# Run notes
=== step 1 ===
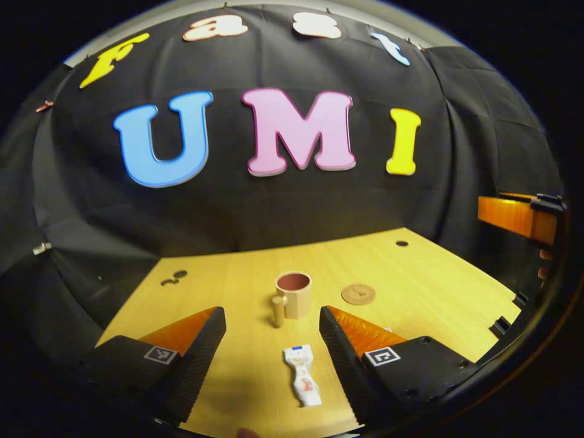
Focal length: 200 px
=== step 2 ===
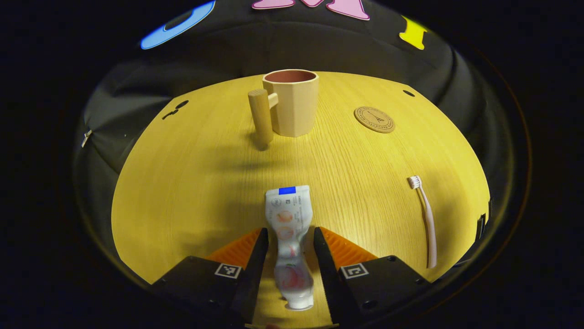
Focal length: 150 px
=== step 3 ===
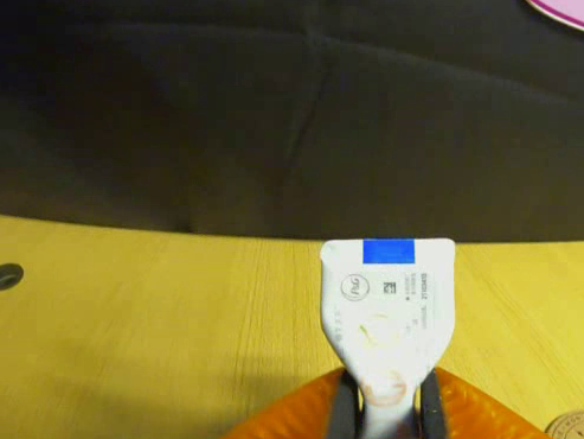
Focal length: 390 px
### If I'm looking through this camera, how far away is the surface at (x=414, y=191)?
About 38.5 cm from the camera.

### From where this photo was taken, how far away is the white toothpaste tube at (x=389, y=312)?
About 12.4 cm.

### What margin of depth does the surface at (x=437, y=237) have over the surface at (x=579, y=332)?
I'd say 15.0 cm.

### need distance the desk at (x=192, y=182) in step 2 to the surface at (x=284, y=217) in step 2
Approximately 16.5 cm.

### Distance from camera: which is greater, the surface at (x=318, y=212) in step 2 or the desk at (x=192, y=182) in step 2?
The farther one is the desk at (x=192, y=182) in step 2.

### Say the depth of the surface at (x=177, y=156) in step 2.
Around 22.4 cm.

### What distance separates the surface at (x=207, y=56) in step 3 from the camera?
It's about 29.1 cm away.

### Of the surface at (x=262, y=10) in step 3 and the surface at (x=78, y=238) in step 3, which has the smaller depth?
The nearer one is the surface at (x=262, y=10) in step 3.

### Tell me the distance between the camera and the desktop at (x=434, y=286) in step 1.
It's 41.9 cm away.

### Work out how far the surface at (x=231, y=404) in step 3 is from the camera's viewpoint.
24.1 cm or so.

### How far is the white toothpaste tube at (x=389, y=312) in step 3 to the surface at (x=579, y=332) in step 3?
~30.8 cm

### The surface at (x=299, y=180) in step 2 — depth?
About 18.9 cm.

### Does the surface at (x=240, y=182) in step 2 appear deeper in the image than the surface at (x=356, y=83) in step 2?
No

